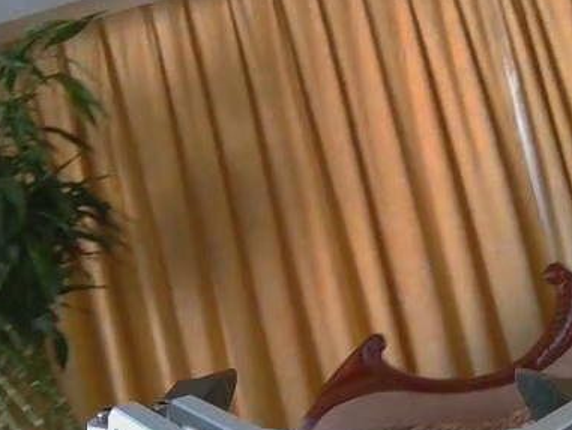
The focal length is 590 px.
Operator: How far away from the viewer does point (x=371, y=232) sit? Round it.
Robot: ~226 cm
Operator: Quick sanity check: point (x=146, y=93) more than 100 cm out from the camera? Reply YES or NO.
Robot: YES
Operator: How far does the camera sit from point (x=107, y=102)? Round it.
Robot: ~249 cm
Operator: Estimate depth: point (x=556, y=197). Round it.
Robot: ~214 cm
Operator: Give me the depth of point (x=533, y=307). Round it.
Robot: ~210 cm
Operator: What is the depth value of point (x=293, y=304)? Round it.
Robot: ~230 cm
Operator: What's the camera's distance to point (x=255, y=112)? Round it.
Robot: ~239 cm
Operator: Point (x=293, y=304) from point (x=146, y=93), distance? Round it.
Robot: ~104 cm
